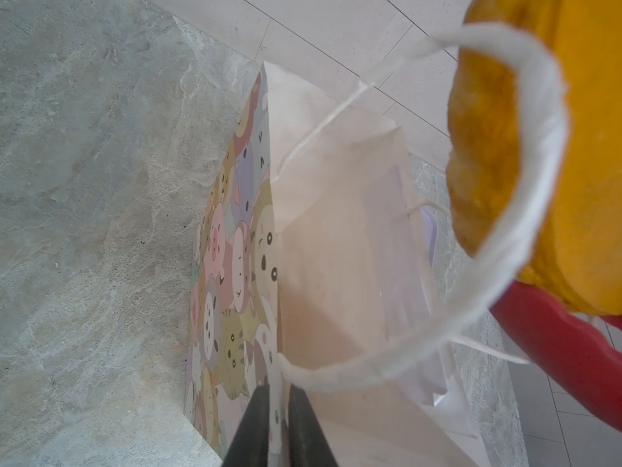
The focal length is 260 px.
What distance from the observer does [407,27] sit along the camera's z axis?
1.826ft

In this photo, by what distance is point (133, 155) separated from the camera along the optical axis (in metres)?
0.340

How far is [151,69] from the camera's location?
0.397 m

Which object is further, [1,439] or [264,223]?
[1,439]

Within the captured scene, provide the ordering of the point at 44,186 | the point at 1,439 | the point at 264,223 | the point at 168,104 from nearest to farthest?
the point at 264,223
the point at 1,439
the point at 44,186
the point at 168,104

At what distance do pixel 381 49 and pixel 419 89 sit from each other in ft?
0.455

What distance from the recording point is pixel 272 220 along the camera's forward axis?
0.118 metres

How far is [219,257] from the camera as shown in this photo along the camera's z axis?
197 millimetres

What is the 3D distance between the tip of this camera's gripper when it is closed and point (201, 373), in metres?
0.168

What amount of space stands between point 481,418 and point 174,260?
0.684 m

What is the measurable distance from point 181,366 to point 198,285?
104 mm

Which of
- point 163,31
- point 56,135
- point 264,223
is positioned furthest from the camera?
point 163,31

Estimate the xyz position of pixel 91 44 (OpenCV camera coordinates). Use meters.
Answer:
(-0.320, -0.258, 0.356)

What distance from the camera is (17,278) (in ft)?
0.770

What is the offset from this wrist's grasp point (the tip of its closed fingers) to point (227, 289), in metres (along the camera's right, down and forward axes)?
(-0.047, -0.018, 0.082)

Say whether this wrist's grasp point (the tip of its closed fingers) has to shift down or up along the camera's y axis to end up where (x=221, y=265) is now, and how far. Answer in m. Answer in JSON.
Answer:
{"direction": "up", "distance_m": 0.031}

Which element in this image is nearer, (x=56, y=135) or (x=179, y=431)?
(x=179, y=431)

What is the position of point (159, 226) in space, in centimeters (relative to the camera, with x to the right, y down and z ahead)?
(-20.5, -0.9, 33.1)

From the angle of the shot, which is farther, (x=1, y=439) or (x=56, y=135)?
(x=56, y=135)

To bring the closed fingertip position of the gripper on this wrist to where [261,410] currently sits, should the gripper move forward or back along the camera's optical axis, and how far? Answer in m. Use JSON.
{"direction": "back", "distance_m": 0.017}

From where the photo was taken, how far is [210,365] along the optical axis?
19.2 centimetres

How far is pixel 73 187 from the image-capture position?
0.944 feet

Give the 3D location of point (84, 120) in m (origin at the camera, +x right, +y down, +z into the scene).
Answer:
(-0.300, -0.141, 0.318)

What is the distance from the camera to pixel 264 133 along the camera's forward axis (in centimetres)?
13.9

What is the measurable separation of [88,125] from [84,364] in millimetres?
279

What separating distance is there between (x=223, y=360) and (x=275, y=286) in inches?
3.53

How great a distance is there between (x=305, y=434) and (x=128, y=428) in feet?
0.996
